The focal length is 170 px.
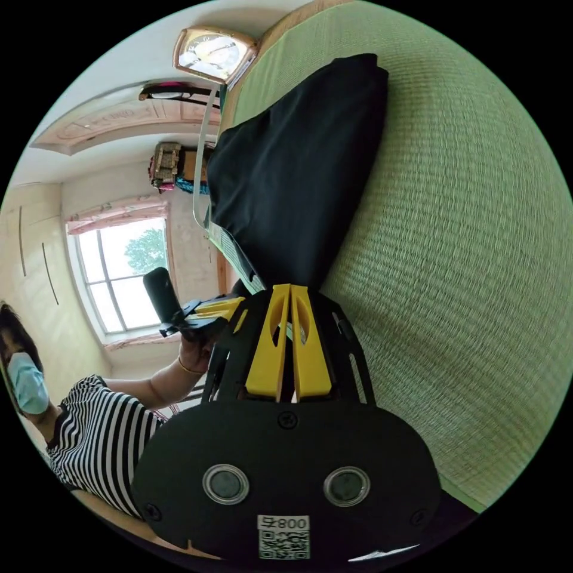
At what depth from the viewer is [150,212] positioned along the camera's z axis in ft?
6.32

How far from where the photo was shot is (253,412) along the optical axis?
4.6 cm

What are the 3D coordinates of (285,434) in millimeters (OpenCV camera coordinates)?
(-1, 43, 41)

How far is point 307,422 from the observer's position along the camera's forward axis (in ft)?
0.14

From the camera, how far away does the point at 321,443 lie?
38mm

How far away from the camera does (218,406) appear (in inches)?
1.84

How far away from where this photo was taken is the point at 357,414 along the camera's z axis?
4.5 centimetres

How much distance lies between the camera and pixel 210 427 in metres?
0.04

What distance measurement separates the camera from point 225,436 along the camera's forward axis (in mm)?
39

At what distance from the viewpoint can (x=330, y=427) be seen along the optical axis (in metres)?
0.04
